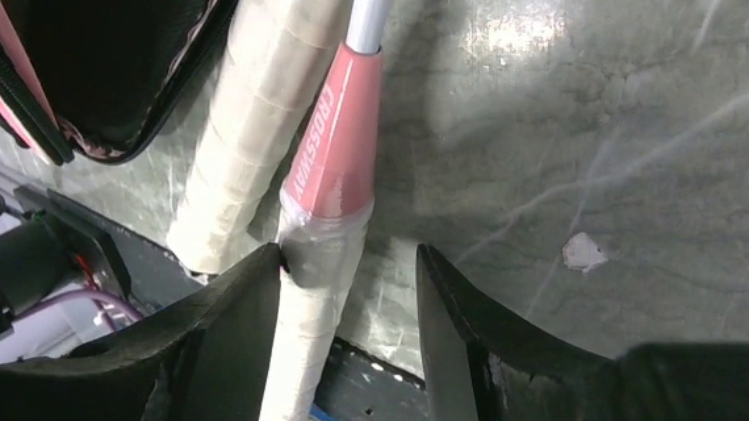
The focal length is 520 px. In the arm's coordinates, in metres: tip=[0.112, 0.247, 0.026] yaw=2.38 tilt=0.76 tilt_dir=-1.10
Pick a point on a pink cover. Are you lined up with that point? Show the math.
Pink cover: at (331, 174)
Where the gripper would land if lowered straight down: (347, 255)
Offset right in the image ≈ 0.005 m, after correcting for the viewing angle (in raw pixels, the point is left of the landing spot)
Offset up in the image ≈ 0.037 m
Image right, in the arm's axes = (cos(yaw), sin(yaw)) = (cos(2.38), sin(2.38)) = (-0.724, 0.690)
Image up, in the arm's axes = (-sin(yaw), cos(yaw)) = (-0.690, -0.724)
Move = offset right · image right + offset up · image up = 0.005 · (-0.724, 0.690) + 0.037 · (-0.690, -0.724) = (-0.029, -0.023) m
New position = tip + move = (0.112, 0.247) + (-0.029, -0.023) = (0.083, 0.224) m
Distance to move = √((-0.029)² + (-0.023)²) = 0.037 m
Lined up (within 0.02 m)? 0.037 ≥ 0.02, so no
